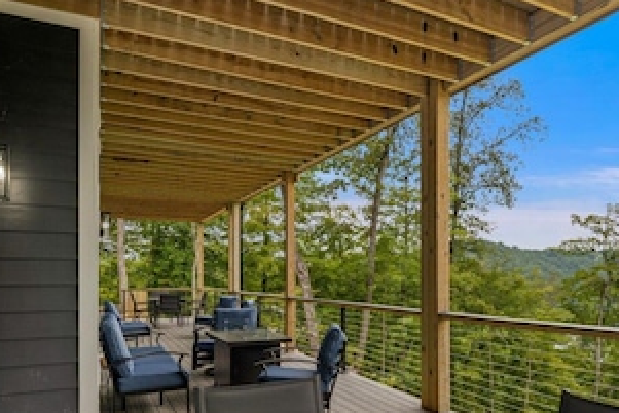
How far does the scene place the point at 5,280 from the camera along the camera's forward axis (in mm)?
3334

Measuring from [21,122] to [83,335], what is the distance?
4.64ft

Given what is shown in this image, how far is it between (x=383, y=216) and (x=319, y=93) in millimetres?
9844

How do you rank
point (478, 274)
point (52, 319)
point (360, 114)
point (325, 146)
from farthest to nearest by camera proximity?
point (478, 274), point (325, 146), point (360, 114), point (52, 319)

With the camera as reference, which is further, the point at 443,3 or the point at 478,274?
the point at 478,274

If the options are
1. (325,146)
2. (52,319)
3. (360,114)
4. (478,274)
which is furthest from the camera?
(478,274)

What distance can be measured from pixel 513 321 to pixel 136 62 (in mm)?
3757

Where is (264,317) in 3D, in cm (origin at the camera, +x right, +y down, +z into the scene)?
(-103, 268, 1231)

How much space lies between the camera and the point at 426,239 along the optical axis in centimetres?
458

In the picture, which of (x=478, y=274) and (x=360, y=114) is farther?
(x=478, y=274)

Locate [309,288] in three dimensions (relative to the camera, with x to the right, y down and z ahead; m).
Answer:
(0.05, 2.42, 14.96)

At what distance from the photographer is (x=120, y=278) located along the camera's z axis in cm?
1765

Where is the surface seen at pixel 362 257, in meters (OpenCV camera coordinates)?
(1.55, 1.51, 14.69)

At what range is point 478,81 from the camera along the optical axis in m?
4.44

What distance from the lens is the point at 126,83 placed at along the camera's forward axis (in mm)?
5112

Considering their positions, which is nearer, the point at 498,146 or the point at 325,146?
the point at 325,146

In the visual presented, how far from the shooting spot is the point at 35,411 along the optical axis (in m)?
3.27

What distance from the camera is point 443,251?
4.50 metres

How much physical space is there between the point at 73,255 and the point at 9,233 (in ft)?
1.24

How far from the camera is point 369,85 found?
477cm

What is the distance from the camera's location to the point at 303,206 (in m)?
15.4

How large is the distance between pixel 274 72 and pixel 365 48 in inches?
38.0

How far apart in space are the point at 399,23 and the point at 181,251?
16.7 metres
